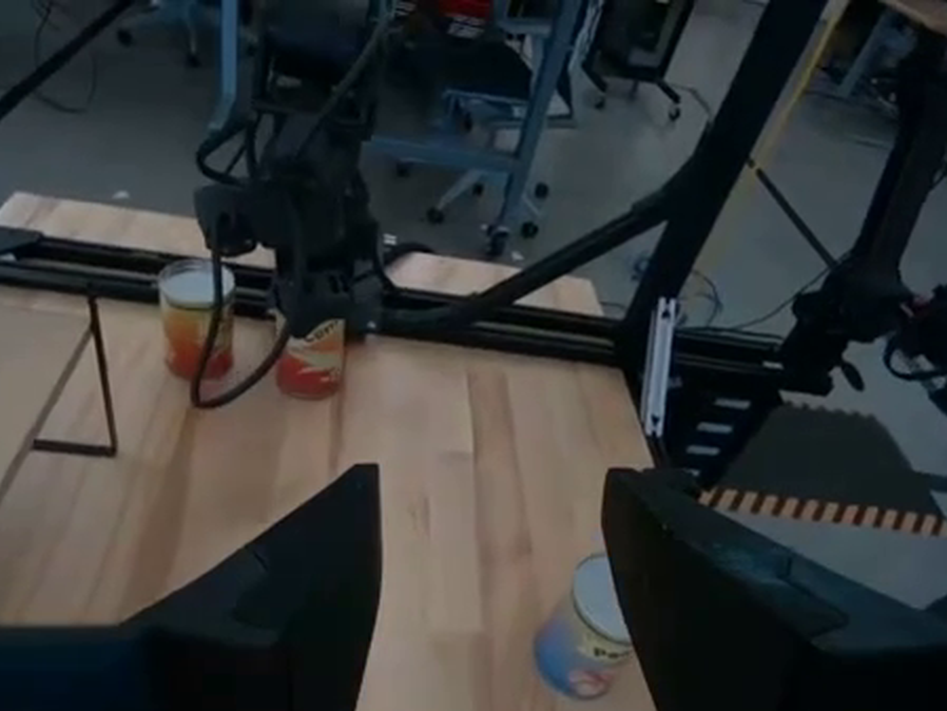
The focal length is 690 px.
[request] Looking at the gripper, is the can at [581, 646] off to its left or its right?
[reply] right
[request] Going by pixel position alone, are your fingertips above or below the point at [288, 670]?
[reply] above
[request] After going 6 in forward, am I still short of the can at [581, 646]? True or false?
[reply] true
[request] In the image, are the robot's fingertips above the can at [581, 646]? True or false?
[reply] true
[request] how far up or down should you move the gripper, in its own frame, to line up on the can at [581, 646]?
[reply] down 11.1 in
